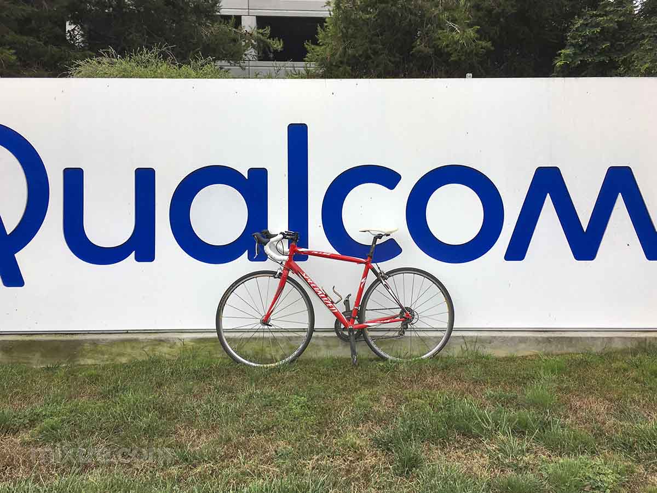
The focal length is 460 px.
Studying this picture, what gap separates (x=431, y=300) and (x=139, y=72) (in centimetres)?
469

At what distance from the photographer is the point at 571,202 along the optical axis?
3.87 m

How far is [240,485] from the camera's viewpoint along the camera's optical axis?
7.18ft

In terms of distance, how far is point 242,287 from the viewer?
12.6 ft

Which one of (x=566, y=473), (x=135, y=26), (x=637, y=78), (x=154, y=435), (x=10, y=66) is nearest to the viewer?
(x=566, y=473)

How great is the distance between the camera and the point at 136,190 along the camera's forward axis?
12.7 feet

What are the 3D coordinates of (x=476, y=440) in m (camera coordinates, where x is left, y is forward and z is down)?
(-0.82, 2.55, 1.08)

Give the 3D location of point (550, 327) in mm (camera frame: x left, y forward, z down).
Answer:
(-1897, 3928, 690)

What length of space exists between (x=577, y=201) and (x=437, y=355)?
175 centimetres

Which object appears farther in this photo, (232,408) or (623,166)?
(623,166)

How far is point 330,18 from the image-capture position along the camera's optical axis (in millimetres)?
12344

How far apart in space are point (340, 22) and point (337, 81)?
885 centimetres

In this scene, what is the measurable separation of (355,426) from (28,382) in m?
2.44

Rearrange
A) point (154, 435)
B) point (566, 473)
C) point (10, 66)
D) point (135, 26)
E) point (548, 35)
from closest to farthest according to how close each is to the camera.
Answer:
point (566, 473) → point (154, 435) → point (10, 66) → point (135, 26) → point (548, 35)

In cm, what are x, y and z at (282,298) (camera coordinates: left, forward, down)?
(38, 387, 44)

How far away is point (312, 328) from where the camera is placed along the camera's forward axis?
12.2 ft

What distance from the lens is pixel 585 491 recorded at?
7.04ft

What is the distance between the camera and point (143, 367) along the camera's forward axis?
3637 millimetres

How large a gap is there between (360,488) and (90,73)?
6391 millimetres

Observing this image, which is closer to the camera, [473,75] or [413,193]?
[413,193]

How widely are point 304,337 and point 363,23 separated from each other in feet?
32.7

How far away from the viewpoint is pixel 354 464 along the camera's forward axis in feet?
7.78

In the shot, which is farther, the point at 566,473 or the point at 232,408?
the point at 232,408
